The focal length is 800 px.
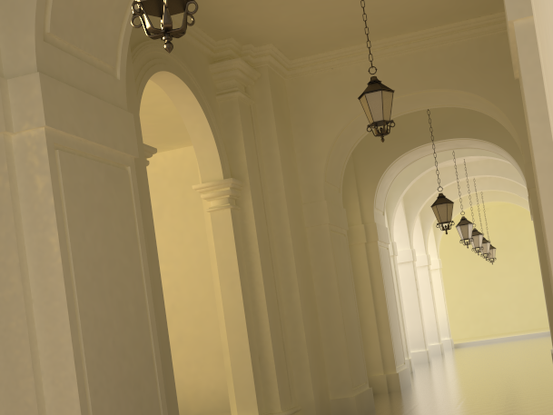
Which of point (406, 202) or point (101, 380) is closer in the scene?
point (101, 380)

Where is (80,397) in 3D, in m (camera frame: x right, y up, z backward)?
(-1.50, -1.46, -6.13)

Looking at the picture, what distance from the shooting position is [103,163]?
23.8ft

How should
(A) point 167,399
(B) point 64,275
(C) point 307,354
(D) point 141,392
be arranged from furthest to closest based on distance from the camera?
1. (C) point 307,354
2. (A) point 167,399
3. (D) point 141,392
4. (B) point 64,275

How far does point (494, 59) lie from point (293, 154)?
3.90m

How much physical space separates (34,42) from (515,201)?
29935 mm

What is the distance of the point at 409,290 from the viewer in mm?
27277

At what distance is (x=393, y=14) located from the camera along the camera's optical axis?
1318 cm

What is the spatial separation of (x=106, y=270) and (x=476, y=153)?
18.1 metres

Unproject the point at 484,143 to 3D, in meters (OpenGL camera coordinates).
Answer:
(4.84, 1.50, -18.42)

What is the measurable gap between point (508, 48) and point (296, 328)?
6.02m

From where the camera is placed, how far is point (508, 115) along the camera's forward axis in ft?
44.7

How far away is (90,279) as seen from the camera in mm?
6605

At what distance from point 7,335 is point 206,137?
22.6 ft

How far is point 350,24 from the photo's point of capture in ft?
44.1

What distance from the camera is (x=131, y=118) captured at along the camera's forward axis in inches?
306

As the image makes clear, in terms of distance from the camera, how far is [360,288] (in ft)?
61.0

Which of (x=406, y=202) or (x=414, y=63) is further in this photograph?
(x=406, y=202)

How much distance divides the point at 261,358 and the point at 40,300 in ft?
22.4

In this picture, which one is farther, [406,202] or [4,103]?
[406,202]

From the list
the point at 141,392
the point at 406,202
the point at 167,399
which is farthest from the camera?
the point at 406,202

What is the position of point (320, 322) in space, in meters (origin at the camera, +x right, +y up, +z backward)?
(0.80, -2.09, -14.28)

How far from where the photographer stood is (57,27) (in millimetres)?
6840
